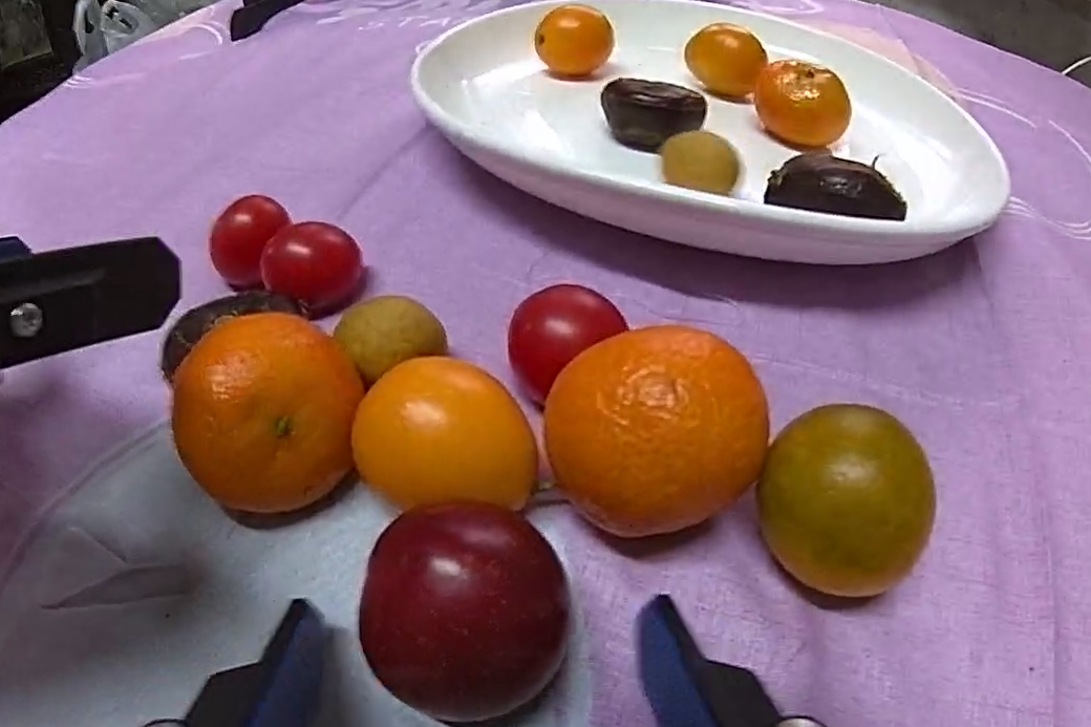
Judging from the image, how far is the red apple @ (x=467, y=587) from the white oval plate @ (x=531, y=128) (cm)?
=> roughly 21.3 centimetres
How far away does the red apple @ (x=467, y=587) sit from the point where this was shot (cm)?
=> roughly 9.7 centimetres
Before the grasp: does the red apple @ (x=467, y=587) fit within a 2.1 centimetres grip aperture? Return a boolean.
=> false
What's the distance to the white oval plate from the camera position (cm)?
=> roughly 24.4 centimetres
